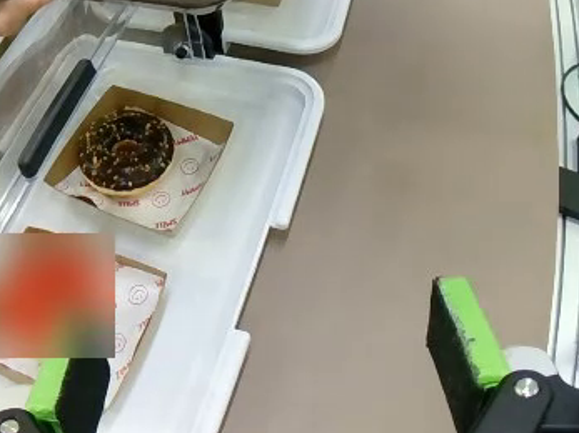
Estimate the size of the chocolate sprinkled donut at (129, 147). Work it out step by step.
Actual size ≈ 9.1 cm
Opposite edges: (92, 184), (157, 119)
Size in pixels = √((157 − 92)² + (184 − 119)²) = 92 px
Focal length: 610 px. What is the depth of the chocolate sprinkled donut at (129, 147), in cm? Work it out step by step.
Depth = focal length × actual size ÷ size in pixels = 610 × 9.1 ÷ 92 = 60.3 cm
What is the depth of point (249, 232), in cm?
53.1
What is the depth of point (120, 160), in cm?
56.2
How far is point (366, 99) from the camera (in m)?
0.617
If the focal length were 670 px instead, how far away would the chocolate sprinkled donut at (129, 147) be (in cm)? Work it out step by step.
Depth = focal length × actual size ÷ size in pixels = 670 × 9.1 ÷ 92 = 66.3 cm
